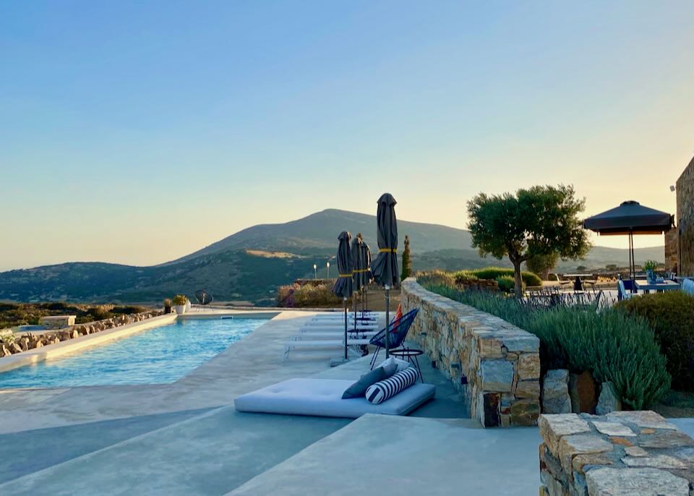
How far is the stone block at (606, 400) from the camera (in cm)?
480.5
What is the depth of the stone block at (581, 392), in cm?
496.5
